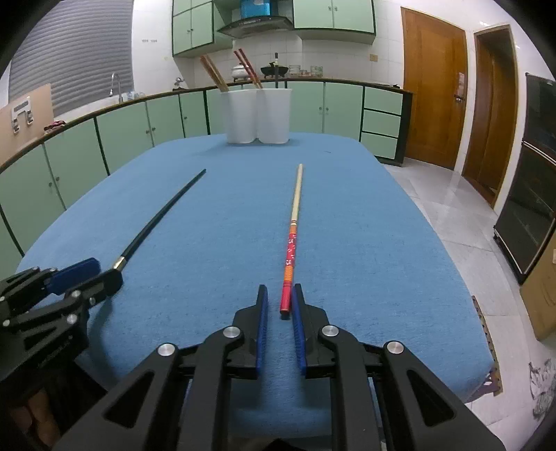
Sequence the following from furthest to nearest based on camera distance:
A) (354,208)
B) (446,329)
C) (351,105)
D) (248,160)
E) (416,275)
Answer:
(351,105) > (248,160) > (354,208) > (416,275) > (446,329)

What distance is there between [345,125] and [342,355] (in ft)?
6.909

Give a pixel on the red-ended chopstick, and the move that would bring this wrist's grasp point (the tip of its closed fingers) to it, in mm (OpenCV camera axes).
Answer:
[292,239], offset (10, -34, 39)

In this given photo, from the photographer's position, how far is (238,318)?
0.290ft

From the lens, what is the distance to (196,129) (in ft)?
6.465

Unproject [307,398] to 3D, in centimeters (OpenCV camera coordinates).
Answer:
(1.4, 7.9, 8.0)

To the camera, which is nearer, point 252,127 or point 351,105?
point 252,127

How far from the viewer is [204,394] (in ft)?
0.149

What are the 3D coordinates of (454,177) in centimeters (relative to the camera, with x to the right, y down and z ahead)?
(202.9, -68.5, 176.9)

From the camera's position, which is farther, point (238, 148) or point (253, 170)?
point (238, 148)

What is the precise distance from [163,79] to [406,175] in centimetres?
287.3

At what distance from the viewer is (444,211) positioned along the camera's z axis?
1166 mm

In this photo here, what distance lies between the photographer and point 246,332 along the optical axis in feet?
0.261

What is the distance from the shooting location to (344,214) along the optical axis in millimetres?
203

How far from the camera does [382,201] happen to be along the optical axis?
8.82 inches

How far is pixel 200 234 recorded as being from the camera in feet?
0.593

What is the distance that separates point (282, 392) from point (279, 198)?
0.185 metres

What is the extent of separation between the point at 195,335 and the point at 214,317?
0.66 inches
